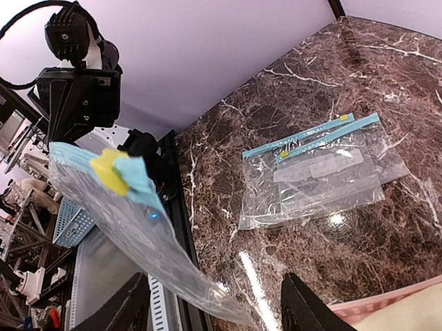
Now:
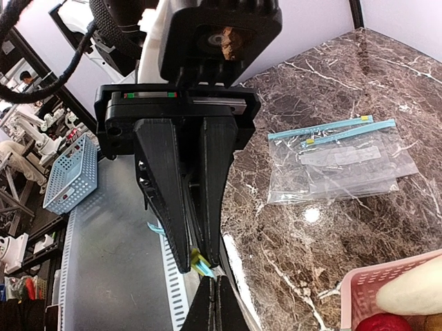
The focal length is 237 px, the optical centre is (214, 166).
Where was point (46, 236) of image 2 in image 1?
[59, 269]
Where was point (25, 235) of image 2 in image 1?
[42, 269]
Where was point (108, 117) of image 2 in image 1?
moved
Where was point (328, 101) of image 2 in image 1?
[306, 104]
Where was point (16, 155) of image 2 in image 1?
[37, 192]
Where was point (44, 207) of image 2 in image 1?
[54, 241]
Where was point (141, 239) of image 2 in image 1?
[133, 269]
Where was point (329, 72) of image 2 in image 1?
[308, 72]
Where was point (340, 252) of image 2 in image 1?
[314, 279]
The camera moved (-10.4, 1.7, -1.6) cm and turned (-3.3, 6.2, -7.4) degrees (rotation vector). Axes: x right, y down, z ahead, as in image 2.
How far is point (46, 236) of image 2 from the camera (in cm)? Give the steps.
Match in image 1: (59, 269)
Lens distortion: too large to triangulate
Depth ≈ 64.5 cm
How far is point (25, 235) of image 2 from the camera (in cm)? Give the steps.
Match in image 1: (42, 269)
Lens distortion: too large to triangulate
Depth ≈ 70.3 cm
